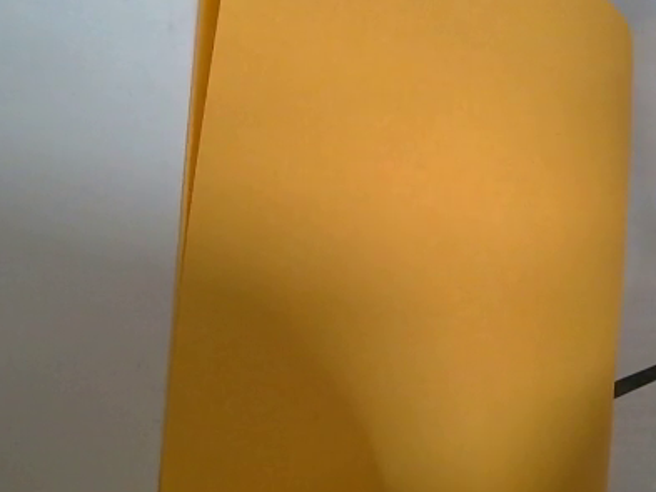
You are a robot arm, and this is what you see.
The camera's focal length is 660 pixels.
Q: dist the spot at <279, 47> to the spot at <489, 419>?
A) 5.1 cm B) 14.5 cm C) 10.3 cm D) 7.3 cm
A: D
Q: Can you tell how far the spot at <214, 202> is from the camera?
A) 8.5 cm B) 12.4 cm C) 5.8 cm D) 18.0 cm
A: A
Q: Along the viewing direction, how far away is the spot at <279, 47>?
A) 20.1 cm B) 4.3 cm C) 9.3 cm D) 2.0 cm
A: C
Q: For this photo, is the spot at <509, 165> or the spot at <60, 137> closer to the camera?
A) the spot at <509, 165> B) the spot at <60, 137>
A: B
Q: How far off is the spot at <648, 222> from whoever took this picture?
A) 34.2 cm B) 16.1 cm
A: B
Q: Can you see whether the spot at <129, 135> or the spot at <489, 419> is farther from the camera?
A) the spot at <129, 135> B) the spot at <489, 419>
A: B
